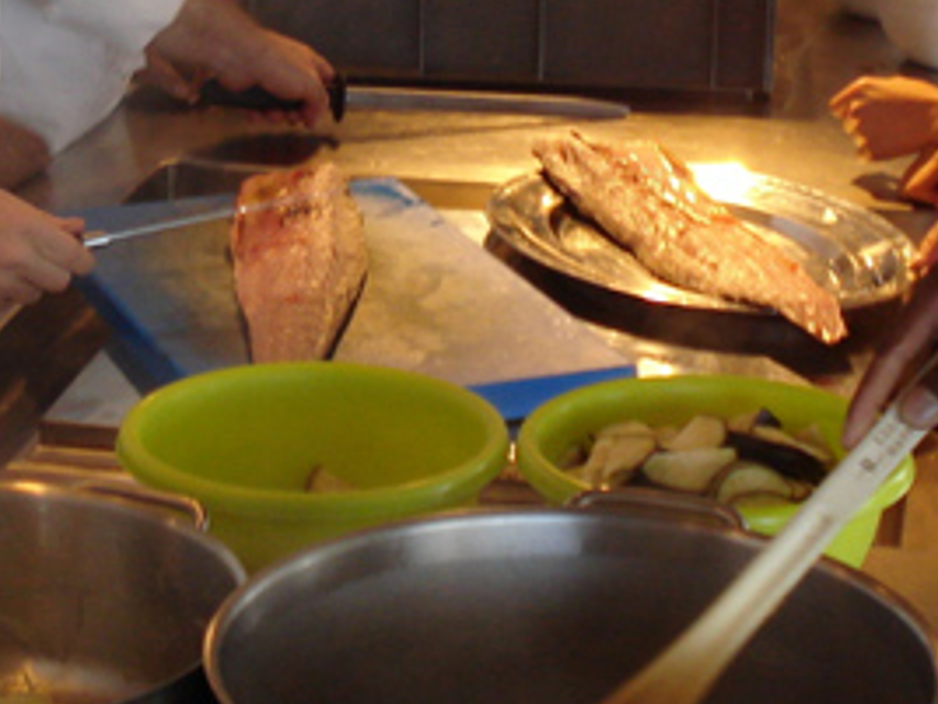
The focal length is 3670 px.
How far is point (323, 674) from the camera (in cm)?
202.9
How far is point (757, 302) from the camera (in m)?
2.691
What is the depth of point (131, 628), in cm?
208.9
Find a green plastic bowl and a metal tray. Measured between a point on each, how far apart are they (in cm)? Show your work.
Green plastic bowl: pixel (309, 439), depth ≈ 234.6 cm
Metal tray: pixel (747, 197), depth ≈ 296.3 cm
Difference across the image ≈ 37.6 cm
Depth difference = 296.3 − 234.6 = 61.7 cm
Total distance = √(difference across the image² + depth difference²) = √(37.6² + 61.7²) = 72.3 cm
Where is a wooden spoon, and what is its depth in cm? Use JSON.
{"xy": [701, 649], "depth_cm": 191.6}
